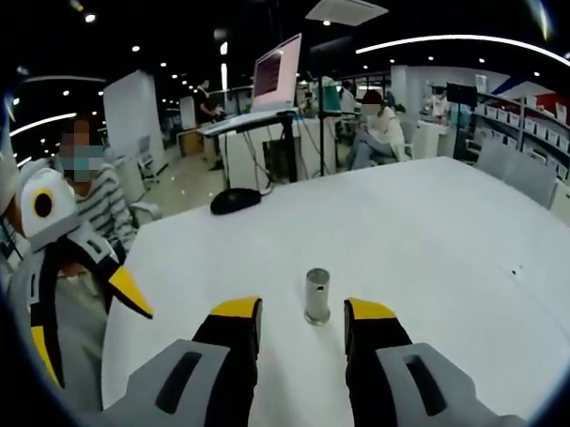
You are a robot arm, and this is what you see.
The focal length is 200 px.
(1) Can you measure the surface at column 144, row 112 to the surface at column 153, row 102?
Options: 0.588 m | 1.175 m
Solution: 0.588 m
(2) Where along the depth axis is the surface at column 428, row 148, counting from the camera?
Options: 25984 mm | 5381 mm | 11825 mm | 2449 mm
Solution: 2449 mm
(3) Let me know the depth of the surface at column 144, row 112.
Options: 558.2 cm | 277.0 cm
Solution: 277.0 cm
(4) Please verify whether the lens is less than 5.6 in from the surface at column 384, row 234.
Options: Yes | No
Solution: No
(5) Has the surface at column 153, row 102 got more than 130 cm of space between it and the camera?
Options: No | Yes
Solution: Yes
